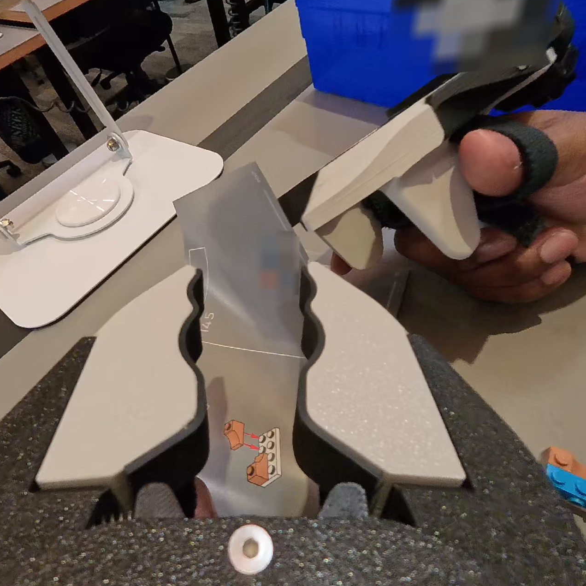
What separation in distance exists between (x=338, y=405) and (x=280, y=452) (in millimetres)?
99

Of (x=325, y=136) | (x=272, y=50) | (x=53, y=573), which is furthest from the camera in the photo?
(x=272, y=50)

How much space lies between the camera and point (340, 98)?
1.265 ft

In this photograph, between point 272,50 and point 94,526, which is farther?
point 272,50

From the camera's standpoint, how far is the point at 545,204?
0.182m

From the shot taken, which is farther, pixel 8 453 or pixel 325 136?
pixel 325 136

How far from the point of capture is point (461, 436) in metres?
0.072

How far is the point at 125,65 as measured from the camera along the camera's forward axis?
1776mm

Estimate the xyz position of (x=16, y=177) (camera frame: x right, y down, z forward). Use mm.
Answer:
(-1626, -680, 2005)

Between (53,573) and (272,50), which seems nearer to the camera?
(53,573)

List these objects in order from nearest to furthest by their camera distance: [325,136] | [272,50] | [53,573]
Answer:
1. [53,573]
2. [325,136]
3. [272,50]

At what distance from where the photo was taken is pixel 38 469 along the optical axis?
5.9 cm

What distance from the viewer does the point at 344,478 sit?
0.228ft

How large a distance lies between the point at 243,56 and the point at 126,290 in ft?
1.253

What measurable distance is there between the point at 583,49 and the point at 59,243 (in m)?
0.393

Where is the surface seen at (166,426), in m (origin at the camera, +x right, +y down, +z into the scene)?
(-0.025, 0.025, 0.068)

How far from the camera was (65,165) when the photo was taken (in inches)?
15.24

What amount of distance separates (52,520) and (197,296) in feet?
0.243

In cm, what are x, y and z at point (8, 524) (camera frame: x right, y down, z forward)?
(-4.3, 3.5, 5.1)

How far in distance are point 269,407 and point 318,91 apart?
351 millimetres

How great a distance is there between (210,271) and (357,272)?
119mm

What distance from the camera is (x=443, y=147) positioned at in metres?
0.146

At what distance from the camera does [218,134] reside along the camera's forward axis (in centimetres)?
38.1
